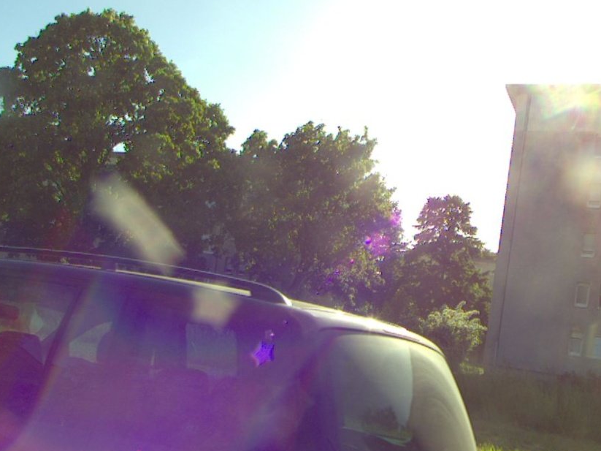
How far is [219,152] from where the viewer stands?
4585cm

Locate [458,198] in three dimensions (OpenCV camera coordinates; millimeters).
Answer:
(11646, -1865, 54053)

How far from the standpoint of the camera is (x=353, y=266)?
141 ft

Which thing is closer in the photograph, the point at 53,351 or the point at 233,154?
the point at 53,351

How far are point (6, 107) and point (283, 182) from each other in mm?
15448

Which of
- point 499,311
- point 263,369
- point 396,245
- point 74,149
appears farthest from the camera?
point 396,245

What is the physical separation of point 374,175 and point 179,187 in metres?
11.7

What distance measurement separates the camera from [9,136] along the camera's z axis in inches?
1324

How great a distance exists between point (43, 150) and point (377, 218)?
63.2 feet

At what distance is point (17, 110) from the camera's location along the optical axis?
36.9 meters

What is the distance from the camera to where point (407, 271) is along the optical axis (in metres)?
53.4

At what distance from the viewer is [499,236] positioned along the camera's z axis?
41.9 m

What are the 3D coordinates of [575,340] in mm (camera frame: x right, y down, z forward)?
(15214, 6114, 39509)

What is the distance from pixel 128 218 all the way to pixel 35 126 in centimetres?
689

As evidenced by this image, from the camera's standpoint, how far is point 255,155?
4496 cm

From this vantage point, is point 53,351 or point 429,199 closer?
point 53,351

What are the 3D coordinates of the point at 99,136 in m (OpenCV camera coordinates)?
(-9.79, -4.11, 35.69)

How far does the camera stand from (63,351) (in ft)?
7.72

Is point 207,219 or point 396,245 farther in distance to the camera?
point 396,245

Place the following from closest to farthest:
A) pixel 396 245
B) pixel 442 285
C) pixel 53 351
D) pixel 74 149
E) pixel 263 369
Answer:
pixel 263 369 < pixel 53 351 < pixel 74 149 < pixel 442 285 < pixel 396 245

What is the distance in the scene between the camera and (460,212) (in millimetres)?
52792

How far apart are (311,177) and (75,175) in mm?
14058

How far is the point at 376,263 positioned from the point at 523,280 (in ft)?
61.5
